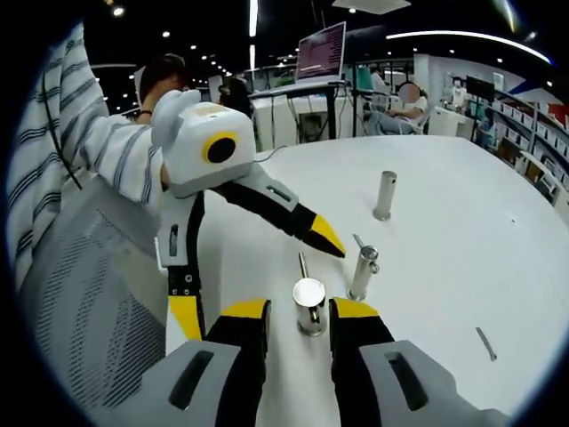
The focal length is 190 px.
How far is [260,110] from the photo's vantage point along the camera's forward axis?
1.734 meters

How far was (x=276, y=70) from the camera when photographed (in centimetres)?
416.4

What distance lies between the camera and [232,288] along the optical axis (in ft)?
0.586

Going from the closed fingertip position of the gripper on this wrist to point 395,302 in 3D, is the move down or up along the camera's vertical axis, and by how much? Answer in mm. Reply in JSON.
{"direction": "down", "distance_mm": 20}

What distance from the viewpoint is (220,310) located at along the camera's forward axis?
0.158 meters

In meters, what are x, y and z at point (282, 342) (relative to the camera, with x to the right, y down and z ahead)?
(-0.010, 0.106, 0.132)

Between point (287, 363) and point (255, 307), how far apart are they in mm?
72

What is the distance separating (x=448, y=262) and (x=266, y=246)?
0.739ft

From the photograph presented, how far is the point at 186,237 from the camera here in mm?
122

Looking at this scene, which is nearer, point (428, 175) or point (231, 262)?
point (231, 262)

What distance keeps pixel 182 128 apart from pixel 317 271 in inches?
6.89

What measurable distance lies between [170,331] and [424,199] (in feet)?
1.296

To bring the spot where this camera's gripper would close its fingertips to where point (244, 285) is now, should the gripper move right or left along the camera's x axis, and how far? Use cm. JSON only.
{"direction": "left", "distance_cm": 5.5}

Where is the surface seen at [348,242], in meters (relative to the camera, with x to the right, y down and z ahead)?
(0.063, 0.030, 0.213)

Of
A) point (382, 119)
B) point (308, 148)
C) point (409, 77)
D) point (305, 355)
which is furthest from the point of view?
point (409, 77)

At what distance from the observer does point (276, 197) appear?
0.578ft

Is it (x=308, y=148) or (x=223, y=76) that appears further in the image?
(x=223, y=76)

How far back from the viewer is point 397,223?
225mm

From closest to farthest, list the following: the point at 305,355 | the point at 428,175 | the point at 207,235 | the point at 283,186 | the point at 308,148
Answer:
the point at 305,355 < the point at 283,186 < the point at 207,235 < the point at 428,175 < the point at 308,148

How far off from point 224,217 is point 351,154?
0.321m

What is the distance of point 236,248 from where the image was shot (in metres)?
0.223

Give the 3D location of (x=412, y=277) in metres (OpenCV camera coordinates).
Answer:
(0.124, 0.064, 0.162)

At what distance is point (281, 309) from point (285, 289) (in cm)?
2.1

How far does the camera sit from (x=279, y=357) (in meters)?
0.122

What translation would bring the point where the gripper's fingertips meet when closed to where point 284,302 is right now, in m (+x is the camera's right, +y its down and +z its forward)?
(-0.012, 0.019, 0.037)

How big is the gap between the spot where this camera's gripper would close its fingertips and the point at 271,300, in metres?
0.051

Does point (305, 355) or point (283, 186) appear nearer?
point (305, 355)
